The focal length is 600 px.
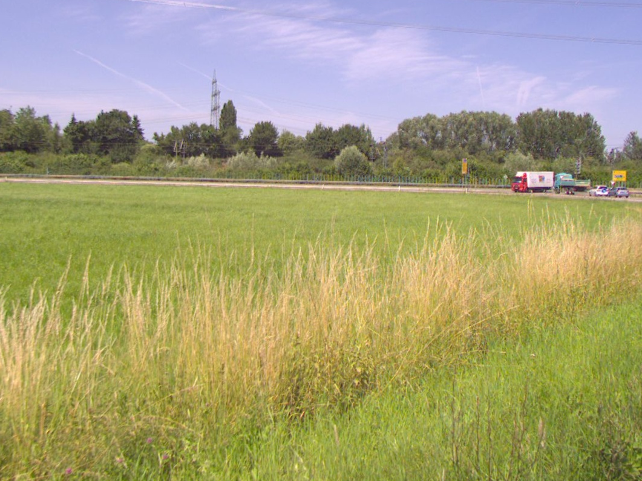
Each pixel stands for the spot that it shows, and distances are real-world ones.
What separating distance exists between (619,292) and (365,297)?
634cm

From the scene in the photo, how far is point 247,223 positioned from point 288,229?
8.99ft

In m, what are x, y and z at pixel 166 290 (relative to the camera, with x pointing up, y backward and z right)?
(-1.10, -13.82, -3.57)

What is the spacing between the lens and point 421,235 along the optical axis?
26776 millimetres

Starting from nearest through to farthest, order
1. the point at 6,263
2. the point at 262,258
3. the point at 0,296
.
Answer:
the point at 0,296 < the point at 6,263 < the point at 262,258

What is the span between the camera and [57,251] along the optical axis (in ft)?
62.3

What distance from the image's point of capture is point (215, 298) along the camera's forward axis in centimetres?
1277

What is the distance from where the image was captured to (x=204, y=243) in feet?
70.0

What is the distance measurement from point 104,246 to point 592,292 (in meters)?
16.9

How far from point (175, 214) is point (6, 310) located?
2236 centimetres

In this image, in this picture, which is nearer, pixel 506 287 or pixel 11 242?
pixel 506 287

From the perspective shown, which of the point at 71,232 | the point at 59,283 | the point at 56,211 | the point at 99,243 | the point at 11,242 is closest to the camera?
the point at 59,283

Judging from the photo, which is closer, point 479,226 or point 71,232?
point 71,232

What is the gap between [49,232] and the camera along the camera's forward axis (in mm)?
24350

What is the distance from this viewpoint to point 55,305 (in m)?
11.6

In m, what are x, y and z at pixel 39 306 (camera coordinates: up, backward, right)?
(-1.20, -11.29, -5.35)

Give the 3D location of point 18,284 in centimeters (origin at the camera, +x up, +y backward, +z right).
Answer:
(-99, -1388, -712)

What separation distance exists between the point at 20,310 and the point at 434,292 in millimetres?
9102

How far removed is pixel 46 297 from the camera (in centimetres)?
1258

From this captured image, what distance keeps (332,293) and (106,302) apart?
5007 mm

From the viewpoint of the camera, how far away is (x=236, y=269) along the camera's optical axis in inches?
672

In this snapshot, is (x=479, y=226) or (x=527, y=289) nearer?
(x=527, y=289)

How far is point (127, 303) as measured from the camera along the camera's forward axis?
39.4ft
